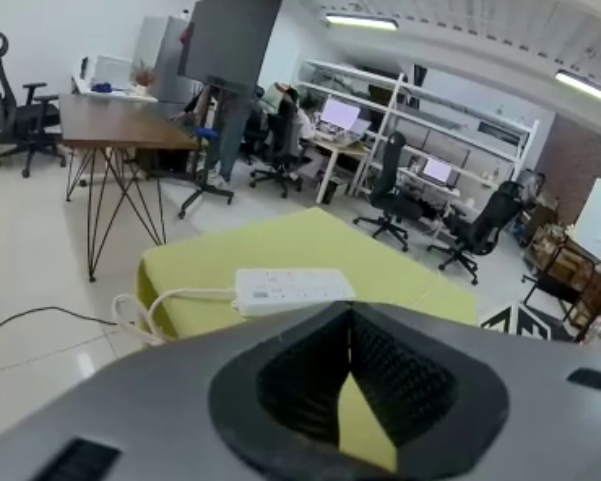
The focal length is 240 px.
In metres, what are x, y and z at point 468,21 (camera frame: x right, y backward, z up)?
(2.074, -1.852, 2.731)

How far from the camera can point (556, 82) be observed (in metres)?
1.763

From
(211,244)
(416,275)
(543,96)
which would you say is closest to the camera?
(211,244)

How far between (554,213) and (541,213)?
0.963ft

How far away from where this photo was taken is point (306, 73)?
12.814 feet

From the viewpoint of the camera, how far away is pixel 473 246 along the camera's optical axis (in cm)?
208.0

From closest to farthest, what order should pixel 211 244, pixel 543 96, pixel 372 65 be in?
pixel 211 244 < pixel 543 96 < pixel 372 65

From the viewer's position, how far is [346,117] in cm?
298.7

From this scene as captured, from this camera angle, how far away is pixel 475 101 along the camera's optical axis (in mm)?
3607

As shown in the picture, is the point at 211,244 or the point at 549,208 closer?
the point at 211,244

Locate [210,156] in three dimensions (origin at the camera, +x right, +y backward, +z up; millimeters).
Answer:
(-794, -2011, 691)

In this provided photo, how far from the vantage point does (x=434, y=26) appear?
2323 mm

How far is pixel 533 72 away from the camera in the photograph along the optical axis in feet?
6.056

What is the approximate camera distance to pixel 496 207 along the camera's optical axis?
183.1 centimetres

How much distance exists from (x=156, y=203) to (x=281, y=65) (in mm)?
3081

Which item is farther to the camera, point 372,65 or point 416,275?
point 372,65

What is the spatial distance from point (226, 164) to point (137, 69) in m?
1.222

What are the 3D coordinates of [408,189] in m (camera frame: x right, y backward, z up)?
(1.386, -2.898, 0.634)

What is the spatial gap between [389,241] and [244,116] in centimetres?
201.5

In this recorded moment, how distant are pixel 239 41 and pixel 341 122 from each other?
203.1 cm

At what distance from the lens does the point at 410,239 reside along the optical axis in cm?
278.4

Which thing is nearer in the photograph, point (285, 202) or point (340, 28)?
point (285, 202)

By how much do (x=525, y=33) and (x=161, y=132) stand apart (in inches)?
147.73
